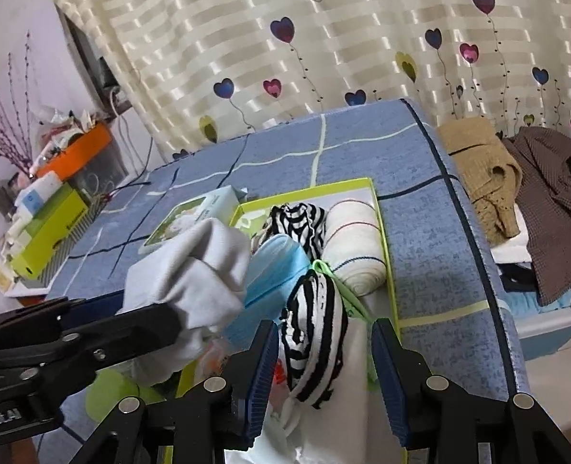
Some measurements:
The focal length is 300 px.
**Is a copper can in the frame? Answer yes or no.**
no

**does point <476, 342> sit closer to the lens than point <551, 255> does
Answer yes or no.**
yes

**Find a rolled black-and-white striped sock and give the pixel.**
<314, 333>

**distance point <361, 354> and point <531, 116>
Give it in m. Tell me briefly.**
0.716 m

